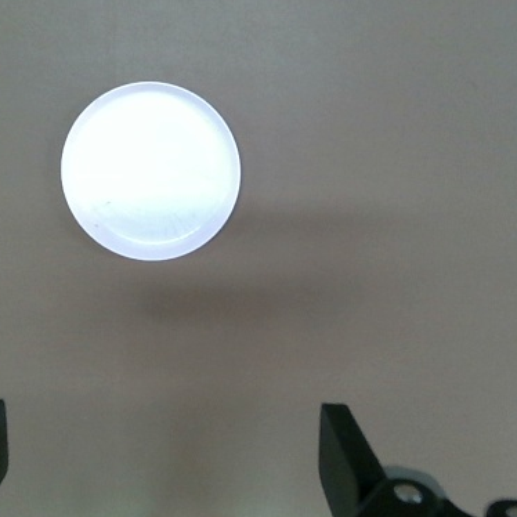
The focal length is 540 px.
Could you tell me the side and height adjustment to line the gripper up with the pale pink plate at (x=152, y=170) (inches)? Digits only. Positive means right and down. [-1.5, -2.6]
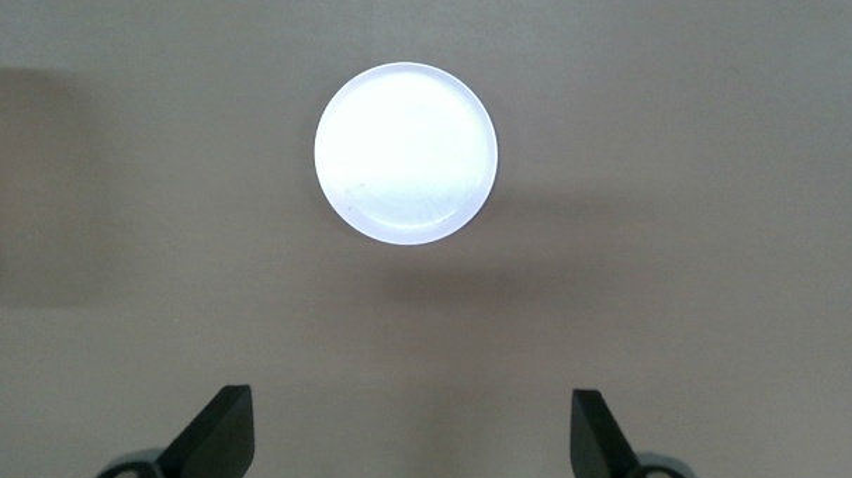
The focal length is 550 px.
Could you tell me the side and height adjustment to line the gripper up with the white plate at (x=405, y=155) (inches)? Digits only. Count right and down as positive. [-1.4, -2.5]
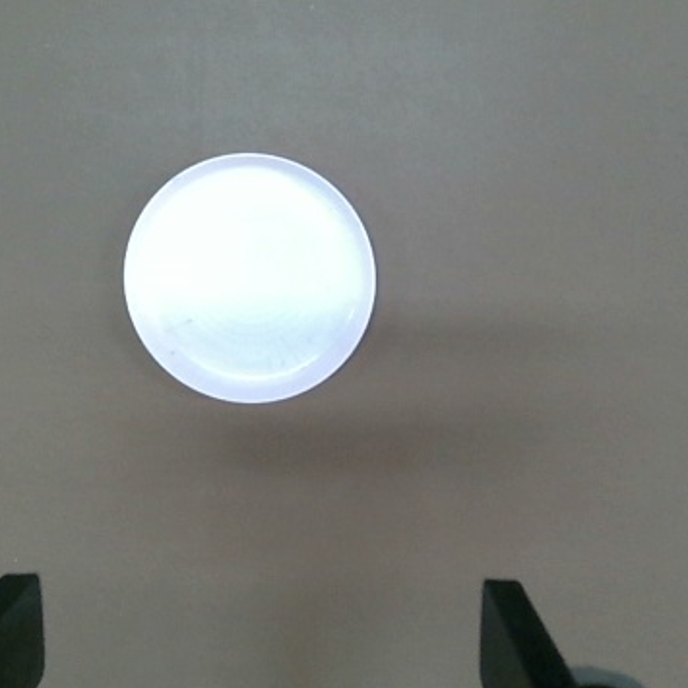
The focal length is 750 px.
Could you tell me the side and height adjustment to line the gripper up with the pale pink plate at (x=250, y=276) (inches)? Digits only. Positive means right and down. [-1.4, -1.9]
